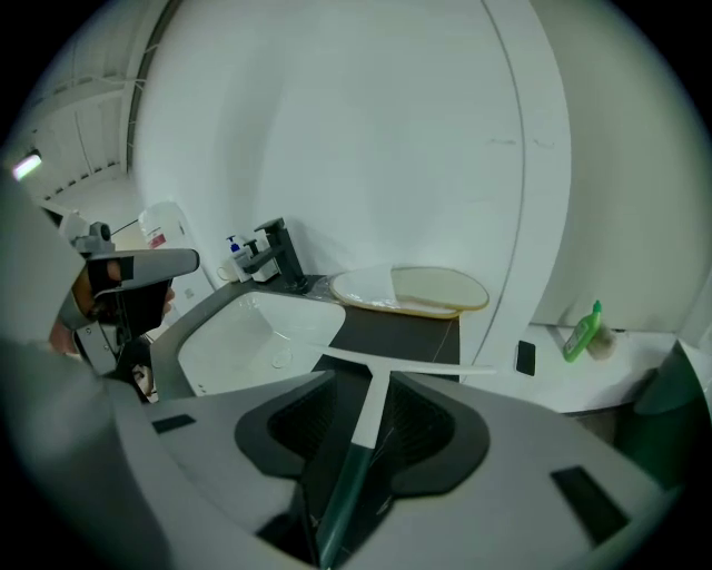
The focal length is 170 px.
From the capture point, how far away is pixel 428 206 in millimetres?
266

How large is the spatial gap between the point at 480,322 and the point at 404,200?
31.6 cm

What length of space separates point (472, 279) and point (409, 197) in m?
0.192

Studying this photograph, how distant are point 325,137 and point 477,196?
29.6 cm

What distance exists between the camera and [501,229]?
0.751 feet

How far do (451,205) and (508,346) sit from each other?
381mm

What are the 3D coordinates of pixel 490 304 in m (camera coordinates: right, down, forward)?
(0.281, 0.038, 0.305)

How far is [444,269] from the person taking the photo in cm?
31.4

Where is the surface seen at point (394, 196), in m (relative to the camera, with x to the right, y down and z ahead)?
(0.065, -0.165, 0.281)

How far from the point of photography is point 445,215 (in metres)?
0.262

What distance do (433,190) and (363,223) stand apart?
0.490 ft

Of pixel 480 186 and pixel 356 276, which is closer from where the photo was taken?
pixel 480 186

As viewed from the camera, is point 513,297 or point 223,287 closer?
point 513,297

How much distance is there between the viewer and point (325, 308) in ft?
1.157

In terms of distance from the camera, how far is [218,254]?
0.684m

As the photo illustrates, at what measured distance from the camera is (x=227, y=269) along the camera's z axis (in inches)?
21.80

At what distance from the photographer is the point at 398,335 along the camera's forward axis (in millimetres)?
240

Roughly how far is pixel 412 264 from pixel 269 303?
0.386 m

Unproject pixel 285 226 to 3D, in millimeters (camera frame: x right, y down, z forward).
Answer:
(-200, -164, 423)

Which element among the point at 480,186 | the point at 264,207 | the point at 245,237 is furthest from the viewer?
the point at 245,237

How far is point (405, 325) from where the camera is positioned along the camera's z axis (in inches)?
9.97

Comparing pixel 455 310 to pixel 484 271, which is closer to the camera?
pixel 455 310

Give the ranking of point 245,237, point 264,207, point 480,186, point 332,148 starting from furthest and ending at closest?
point 245,237 > point 264,207 > point 332,148 > point 480,186
